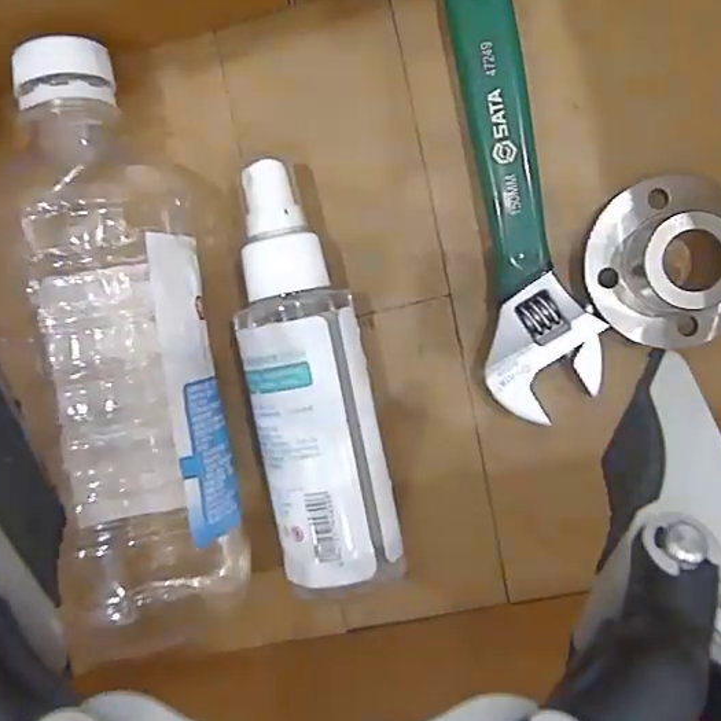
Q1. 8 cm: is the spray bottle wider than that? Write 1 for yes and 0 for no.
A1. 0

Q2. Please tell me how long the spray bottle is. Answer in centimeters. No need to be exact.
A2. About 14 cm

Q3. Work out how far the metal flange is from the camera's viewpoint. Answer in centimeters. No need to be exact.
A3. About 22 cm

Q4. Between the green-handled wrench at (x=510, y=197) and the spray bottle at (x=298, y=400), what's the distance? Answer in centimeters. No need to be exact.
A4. About 10 cm

